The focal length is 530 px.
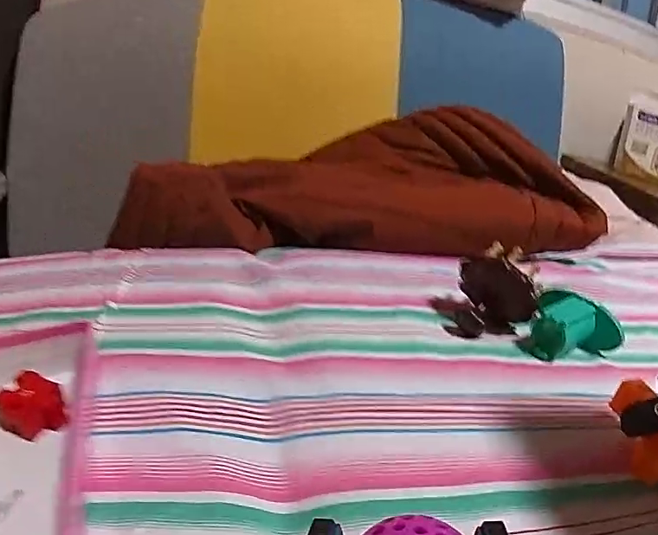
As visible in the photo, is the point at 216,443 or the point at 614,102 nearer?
the point at 216,443

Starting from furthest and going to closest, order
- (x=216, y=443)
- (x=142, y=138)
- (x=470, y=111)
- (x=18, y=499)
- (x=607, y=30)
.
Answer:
(x=607, y=30)
(x=142, y=138)
(x=470, y=111)
(x=216, y=443)
(x=18, y=499)

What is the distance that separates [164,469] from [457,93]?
96.3 cm

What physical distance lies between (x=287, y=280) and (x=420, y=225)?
143 millimetres

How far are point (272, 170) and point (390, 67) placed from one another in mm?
538

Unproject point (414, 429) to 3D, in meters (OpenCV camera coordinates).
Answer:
(0.043, 0.082, 0.259)

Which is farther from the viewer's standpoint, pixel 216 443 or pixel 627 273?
pixel 627 273

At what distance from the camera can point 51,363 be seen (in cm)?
28.2

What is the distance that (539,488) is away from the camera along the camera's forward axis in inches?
8.71

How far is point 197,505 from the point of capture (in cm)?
20.3

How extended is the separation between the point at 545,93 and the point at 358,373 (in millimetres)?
978

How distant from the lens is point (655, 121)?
44.14 inches

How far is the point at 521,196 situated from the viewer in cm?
51.8

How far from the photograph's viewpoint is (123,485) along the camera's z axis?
8.29 inches

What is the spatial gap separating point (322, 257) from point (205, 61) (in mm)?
642

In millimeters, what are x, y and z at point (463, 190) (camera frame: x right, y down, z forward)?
(130, -79, 515)

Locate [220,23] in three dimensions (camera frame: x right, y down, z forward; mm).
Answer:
(-215, -472, 929)

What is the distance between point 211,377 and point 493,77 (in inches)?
37.34

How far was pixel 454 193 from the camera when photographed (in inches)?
19.99

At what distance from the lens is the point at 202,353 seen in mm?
314

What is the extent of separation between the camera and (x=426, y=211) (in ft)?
1.61

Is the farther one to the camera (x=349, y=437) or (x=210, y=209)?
(x=210, y=209)

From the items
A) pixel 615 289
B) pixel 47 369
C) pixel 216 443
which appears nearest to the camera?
pixel 216 443
